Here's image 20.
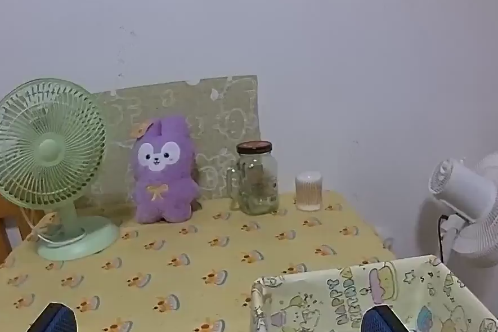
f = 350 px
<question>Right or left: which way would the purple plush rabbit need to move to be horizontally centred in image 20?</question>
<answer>Right.</answer>
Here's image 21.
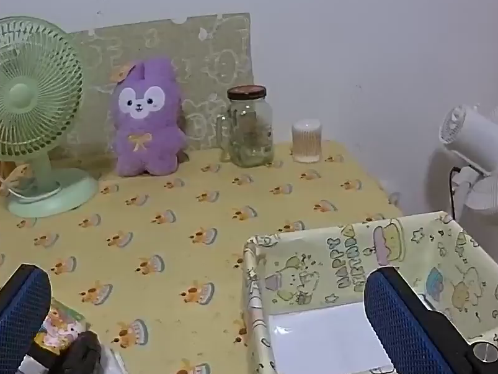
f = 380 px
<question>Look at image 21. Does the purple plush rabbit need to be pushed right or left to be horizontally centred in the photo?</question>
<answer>Right.</answer>
